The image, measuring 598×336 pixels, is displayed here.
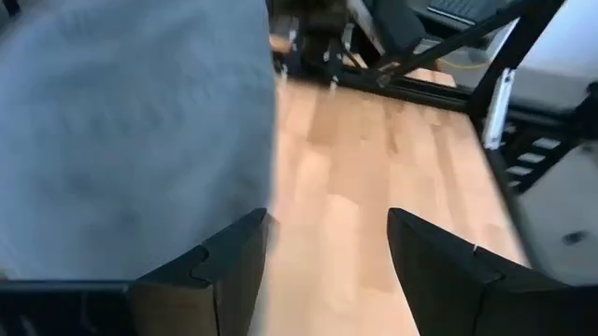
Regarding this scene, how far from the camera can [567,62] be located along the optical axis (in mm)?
2744

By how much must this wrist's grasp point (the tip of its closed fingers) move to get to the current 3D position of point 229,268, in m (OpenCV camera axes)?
(-0.026, 0.002, -0.044)

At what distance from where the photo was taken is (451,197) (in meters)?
0.482

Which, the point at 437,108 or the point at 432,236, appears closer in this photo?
the point at 432,236

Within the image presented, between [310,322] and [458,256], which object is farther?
[310,322]

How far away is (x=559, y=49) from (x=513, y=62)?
3004 millimetres

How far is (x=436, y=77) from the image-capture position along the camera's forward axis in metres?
0.745

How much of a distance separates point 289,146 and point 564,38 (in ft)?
11.105

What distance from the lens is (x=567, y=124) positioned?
670 mm

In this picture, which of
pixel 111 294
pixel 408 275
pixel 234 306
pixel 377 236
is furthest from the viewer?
pixel 377 236

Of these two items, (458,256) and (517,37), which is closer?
(458,256)

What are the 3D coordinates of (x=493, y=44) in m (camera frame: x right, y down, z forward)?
(0.363, -0.240, 0.567)

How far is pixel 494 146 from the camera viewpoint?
23.42 inches

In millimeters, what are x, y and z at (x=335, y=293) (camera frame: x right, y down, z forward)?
(38, 139, 341)

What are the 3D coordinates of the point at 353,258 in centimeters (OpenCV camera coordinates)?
(6.4, 10.9, 37.6)

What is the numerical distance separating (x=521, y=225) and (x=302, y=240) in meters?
0.351

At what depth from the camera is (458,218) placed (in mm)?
452

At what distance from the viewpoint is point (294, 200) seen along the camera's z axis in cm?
42.6

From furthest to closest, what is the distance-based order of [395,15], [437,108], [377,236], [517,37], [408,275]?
1. [437,108]
2. [517,37]
3. [377,236]
4. [395,15]
5. [408,275]

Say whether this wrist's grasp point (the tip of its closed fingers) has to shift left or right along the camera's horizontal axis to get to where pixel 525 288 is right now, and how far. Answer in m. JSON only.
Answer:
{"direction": "right", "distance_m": 0.030}

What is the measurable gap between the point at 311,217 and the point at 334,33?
377mm

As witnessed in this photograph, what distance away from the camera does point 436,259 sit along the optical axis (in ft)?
0.240

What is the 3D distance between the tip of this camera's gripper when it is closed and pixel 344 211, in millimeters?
322

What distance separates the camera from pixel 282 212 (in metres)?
0.407

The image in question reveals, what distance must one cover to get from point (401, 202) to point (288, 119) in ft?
0.798

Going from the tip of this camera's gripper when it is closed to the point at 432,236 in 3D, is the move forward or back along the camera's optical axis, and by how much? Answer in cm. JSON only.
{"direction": "back", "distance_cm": 2.9}

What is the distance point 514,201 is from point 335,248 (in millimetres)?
335
